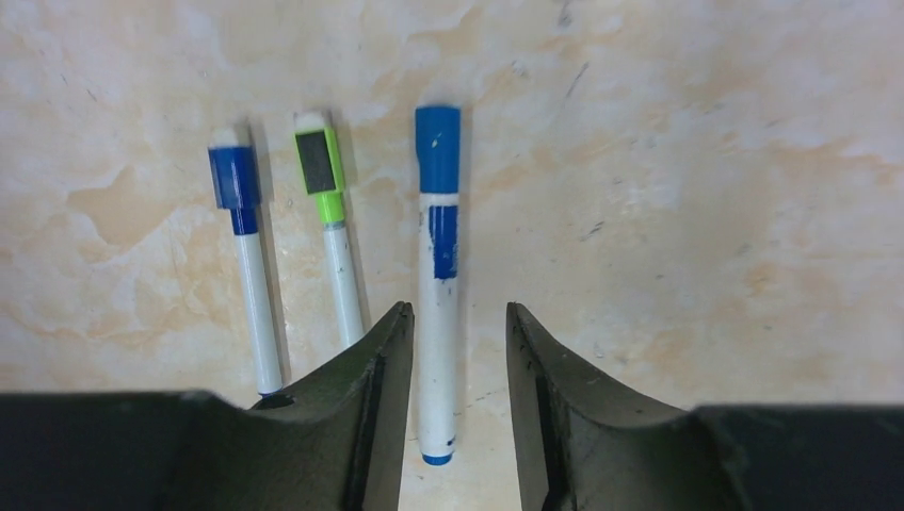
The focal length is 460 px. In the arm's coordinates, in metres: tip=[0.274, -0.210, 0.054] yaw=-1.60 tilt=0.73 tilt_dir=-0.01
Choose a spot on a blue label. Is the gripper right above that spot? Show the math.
Blue label: pixel (444, 213)
Where the gripper would land: (460, 294)
Offset right in the picture: about -0.006 m
Offset up in the picture: about 0.032 m
Picture right, in the arm's axes = (cos(yaw), sin(yaw)) = (cos(-1.60), sin(-1.60)) = (-0.029, -1.000)
Picture up, in the arm's axes = (-sin(yaw), cos(yaw)) = (1.000, -0.029)
Move = offset right * picture right + offset up * picture up = -0.006 * (-0.029, -1.000) + 0.032 * (1.000, -0.029) = (0.032, 0.005) m
Target = tip + move = (0.274, -0.210) + (0.032, 0.005) = (0.306, -0.205) m
Length of the move = sqrt(0.032^2 + 0.005^2) = 0.032 m
Lined up (within 0.02 m)? 0.032 >= 0.02, so no
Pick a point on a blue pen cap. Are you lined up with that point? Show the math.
Blue pen cap: pixel (437, 119)
Where the gripper would land: (460, 294)
Offset right in the picture: about -0.008 m
Offset up in the picture: about 0.065 m
Picture right, in the arm's axes = (cos(yaw), sin(yaw)) = (cos(-1.60), sin(-1.60)) = (-0.029, -1.000)
Picture up, in the arm's axes = (-sin(yaw), cos(yaw)) = (1.000, -0.029)
Move = offset right * picture right + offset up * picture up = -0.008 * (-0.029, -1.000) + 0.065 * (1.000, -0.029) = (0.065, 0.006) m
Target = tip + move = (0.274, -0.210) + (0.065, 0.006) = (0.339, -0.204) m
Length of the move = sqrt(0.065^2 + 0.006^2) = 0.065 m
Lined up (within 0.02 m)? 0.065 >= 0.02, so no
